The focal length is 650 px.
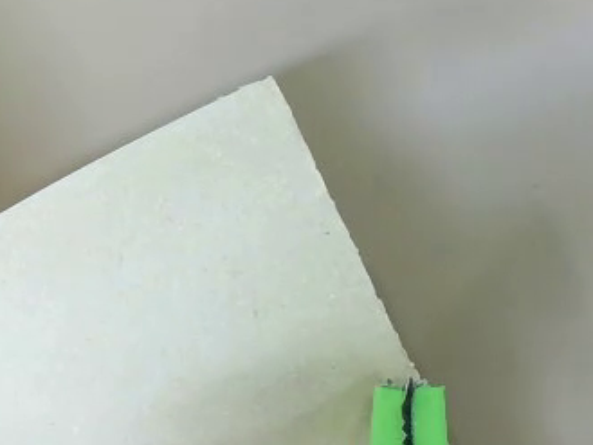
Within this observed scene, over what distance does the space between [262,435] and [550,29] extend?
0.149 m

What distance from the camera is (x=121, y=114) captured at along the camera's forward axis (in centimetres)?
23.9

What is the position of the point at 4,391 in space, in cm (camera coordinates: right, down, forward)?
(-7.1, 3.9, 14.3)

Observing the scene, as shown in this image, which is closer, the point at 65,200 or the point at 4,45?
the point at 65,200

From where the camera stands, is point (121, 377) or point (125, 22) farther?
point (125, 22)

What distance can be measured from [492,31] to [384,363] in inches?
4.47

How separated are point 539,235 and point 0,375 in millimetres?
168

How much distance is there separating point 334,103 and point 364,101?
1.0cm

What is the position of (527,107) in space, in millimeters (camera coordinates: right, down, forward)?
(73, -38, 199)

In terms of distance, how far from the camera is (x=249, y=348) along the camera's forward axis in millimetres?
147

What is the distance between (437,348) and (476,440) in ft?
0.134

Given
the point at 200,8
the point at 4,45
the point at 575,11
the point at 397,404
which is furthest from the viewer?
the point at 4,45

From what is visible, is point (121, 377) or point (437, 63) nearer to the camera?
point (121, 377)

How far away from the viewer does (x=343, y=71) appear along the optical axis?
0.699 feet

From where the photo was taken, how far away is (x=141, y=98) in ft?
0.771

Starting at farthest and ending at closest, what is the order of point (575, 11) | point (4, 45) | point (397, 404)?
point (4, 45)
point (575, 11)
point (397, 404)

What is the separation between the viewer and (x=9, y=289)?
0.465 ft

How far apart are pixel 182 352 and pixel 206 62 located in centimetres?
11.7

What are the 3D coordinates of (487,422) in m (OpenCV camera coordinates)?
(0.069, 0.074, 0.226)

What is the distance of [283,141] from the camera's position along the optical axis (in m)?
0.144

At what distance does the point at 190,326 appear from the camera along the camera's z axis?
145 millimetres

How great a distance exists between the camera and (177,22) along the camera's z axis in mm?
225

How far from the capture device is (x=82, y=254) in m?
0.143
